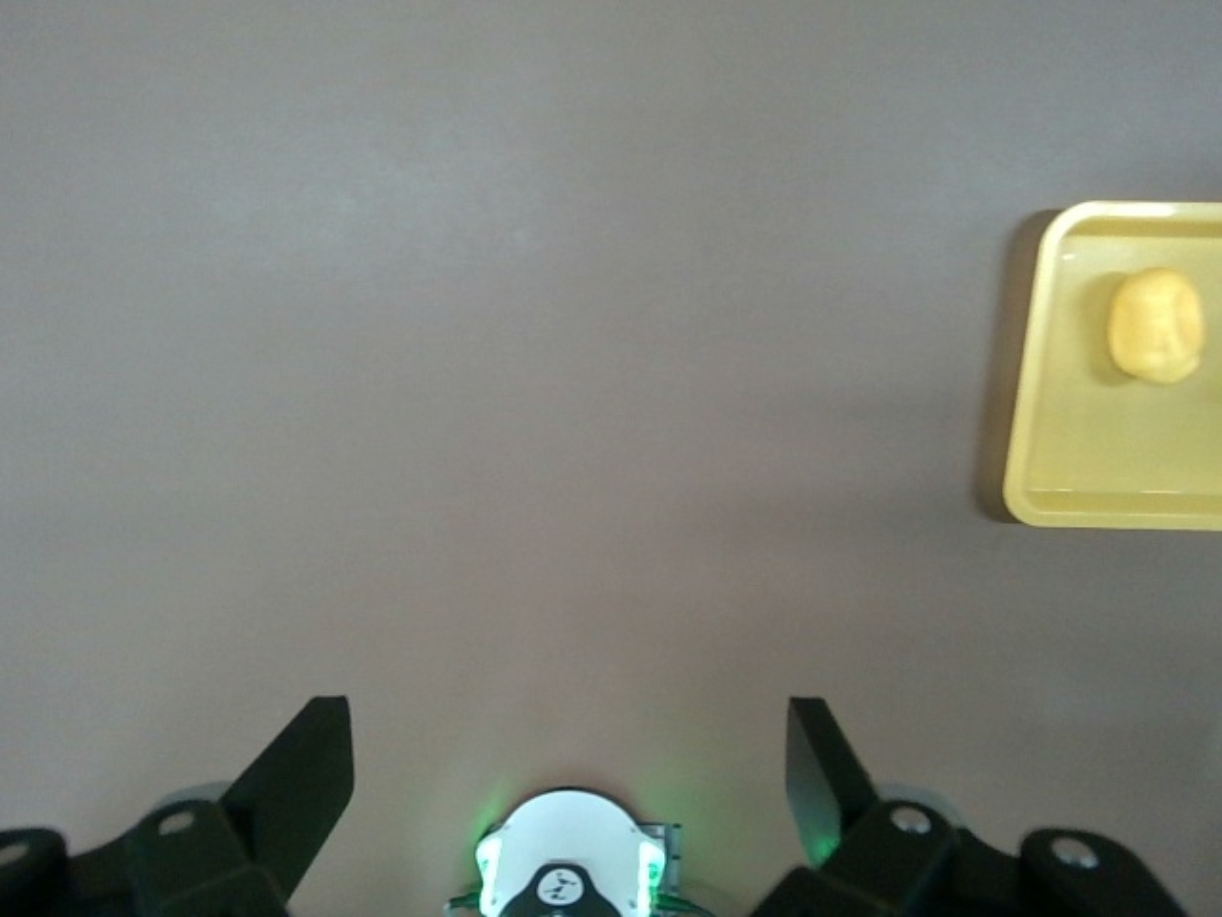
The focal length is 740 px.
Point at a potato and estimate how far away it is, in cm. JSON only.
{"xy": [1156, 325], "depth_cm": 55.3}
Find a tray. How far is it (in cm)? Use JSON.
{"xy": [1030, 503], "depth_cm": 62.3}
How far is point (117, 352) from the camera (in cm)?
63.8
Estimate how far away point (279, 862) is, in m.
0.121
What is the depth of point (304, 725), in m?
0.135
